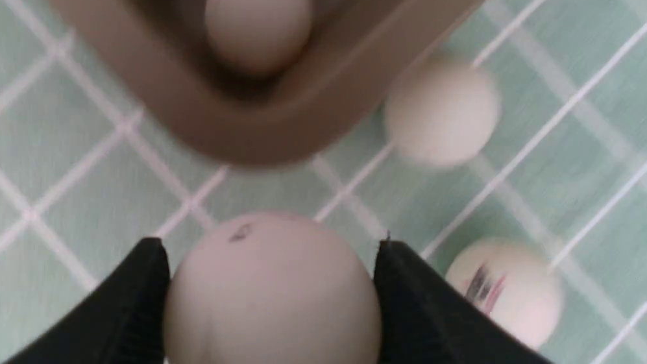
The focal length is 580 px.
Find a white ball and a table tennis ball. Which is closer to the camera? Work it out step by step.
White ball: pixel (500, 275), depth ~ 19.7 cm
Table tennis ball: pixel (272, 296), depth ~ 9.4 cm
Comparison: 9.4 < 19.7
Closer: table tennis ball
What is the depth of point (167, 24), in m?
0.22
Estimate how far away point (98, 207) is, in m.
0.22
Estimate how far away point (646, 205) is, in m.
0.24
